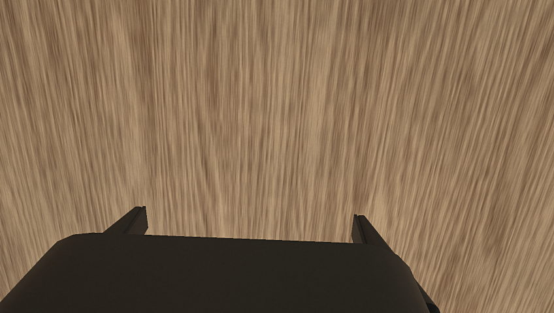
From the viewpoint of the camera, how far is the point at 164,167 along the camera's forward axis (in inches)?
7.89

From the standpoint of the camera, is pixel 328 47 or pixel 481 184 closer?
pixel 328 47

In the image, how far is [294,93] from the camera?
18.1cm

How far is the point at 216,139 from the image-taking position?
0.193 metres

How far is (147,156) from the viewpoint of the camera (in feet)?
0.651

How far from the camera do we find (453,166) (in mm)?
192

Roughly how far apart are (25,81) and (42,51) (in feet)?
0.061

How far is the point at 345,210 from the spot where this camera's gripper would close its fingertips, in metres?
0.086

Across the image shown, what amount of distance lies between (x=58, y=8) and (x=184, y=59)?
0.195ft

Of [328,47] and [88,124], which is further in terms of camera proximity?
[88,124]

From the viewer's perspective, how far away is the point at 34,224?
0.717ft

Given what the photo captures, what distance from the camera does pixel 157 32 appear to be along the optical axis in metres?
0.174

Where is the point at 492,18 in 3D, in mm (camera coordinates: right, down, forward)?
(92, -59, 164)

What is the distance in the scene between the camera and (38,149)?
0.656ft

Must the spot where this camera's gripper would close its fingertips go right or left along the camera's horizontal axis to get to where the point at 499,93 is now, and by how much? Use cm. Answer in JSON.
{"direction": "right", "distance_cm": 11.2}

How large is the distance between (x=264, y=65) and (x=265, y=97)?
15mm

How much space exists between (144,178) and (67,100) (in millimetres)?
54

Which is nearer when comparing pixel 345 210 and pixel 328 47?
pixel 328 47

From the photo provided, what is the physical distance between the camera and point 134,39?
17.6 cm

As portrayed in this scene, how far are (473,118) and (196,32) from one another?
0.135 meters

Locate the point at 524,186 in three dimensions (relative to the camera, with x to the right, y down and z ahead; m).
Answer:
(0.125, 0.015, 0.194)

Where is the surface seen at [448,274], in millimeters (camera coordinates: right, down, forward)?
(97, 67, 217)

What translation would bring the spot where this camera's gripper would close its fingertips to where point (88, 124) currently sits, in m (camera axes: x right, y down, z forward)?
(-0.085, -0.039, 0.060)

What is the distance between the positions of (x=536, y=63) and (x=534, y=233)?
0.092 metres
